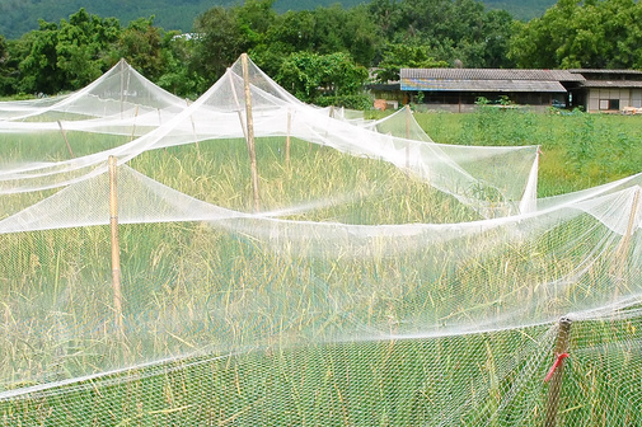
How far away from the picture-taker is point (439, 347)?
2453mm

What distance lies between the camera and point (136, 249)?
4996 millimetres

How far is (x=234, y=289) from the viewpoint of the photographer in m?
3.78

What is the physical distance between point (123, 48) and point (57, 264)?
4234 cm

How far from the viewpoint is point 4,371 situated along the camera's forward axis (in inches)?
105

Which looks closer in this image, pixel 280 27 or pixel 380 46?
pixel 280 27

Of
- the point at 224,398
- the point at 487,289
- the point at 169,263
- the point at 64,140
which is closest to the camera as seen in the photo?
the point at 224,398

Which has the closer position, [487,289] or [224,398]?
[224,398]

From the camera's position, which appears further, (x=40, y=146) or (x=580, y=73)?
(x=580, y=73)

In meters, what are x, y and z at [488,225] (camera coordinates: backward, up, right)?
(-3.54, -0.05, 0.70)

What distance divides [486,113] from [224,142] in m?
13.5

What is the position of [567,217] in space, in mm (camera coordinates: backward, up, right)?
(-4123, -23, 1189)

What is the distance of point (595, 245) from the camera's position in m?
4.05

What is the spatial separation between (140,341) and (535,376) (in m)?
1.26

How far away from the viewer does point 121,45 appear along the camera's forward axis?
45.8m

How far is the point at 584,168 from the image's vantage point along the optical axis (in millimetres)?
12997

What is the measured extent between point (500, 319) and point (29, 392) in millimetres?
1327

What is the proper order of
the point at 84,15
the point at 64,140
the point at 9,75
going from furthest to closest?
1. the point at 9,75
2. the point at 84,15
3. the point at 64,140

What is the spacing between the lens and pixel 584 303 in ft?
9.20

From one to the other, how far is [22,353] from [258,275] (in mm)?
1174

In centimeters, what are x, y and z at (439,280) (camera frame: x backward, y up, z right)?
(-350, -28, 49)

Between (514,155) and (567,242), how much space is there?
13.6 ft

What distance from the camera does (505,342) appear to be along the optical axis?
7.75ft
